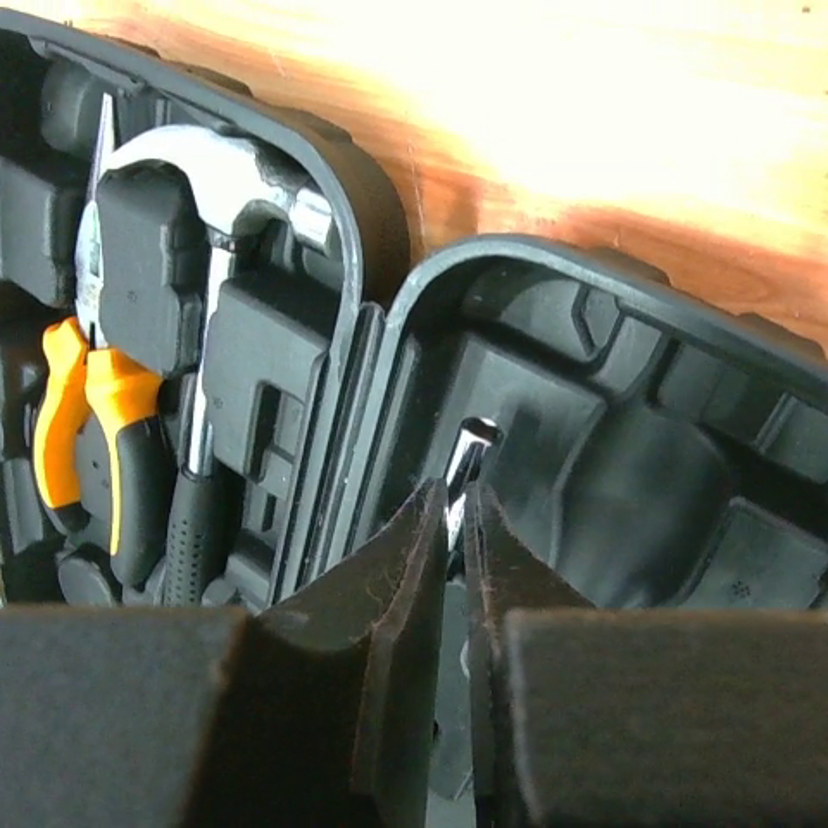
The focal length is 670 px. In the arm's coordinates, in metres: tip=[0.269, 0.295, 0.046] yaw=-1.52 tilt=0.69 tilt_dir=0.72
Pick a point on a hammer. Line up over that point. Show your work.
Hammer: at (245, 185)
Going straight down, the gripper lands at: (505, 457)
Offset right in the picture ≈ -0.059 m
Offset up in the picture ≈ 0.065 m
Picture right, in the arm's axes = (cos(yaw), sin(yaw)) = (cos(-1.52), sin(-1.52)) = (0.051, -0.999)
Picture up, in the arm's axes = (-sin(yaw), cos(yaw)) = (0.999, 0.051)
Move = offset right × picture right + offset up × picture up = -0.059 × (0.051, -0.999) + 0.065 × (0.999, 0.051) = (0.062, 0.062) m
Goal = tip + move = (0.269, 0.295) + (0.062, 0.062) = (0.331, 0.357) m
Length of the move = √(0.062² + 0.062²) = 0.088 m
Lined up before moving (within 0.02 m)? 0.088 ≥ 0.02, so no
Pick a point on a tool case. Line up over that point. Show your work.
Tool case: at (687, 461)
Going straight down, the gripper lands at: (505, 457)
Offset right in the picture ≈ 0.046 m
Offset up in the picture ≈ 0.011 m
Picture right, in the arm's axes = (cos(yaw), sin(yaw)) = (cos(-1.52), sin(-1.52)) = (0.051, -0.999)
Picture up, in the arm's axes = (-sin(yaw), cos(yaw)) = (0.999, 0.051)
Move = offset right × picture right + offset up × picture up = 0.046 × (0.051, -0.999) + 0.011 × (0.999, 0.051) = (0.013, -0.045) m
Goal = tip + move = (0.269, 0.295) + (0.013, -0.045) = (0.282, 0.250) m
Length of the move = √(0.013² + (-0.045)²) = 0.047 m
Lined up before moving (within 0.02 m)? 0.047 ≥ 0.02, so no
